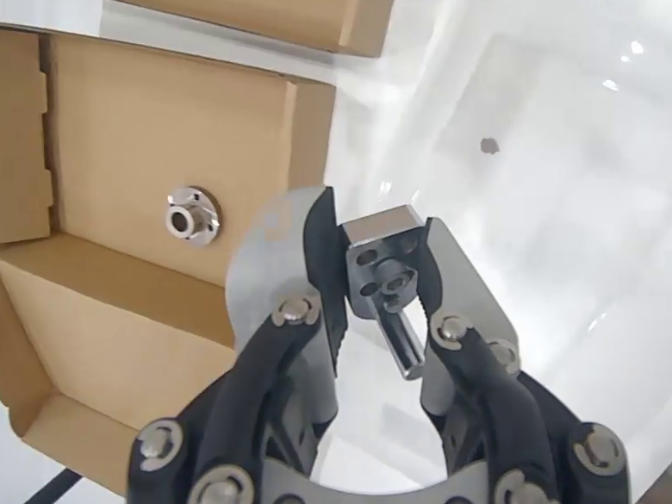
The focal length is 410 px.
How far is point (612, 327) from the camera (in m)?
0.298
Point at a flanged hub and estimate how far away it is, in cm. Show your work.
Position in the image: (194, 212)
Endpoints: (192, 186), (192, 244)
Size in the image = 244 - 186 = 58 px
Real size ≈ 5.1 cm
Distance from the camera = focal length × real size / size in the image = 410 × 5.1 / 58 = 36.1 cm
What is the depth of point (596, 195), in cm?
27.7
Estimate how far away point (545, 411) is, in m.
0.081
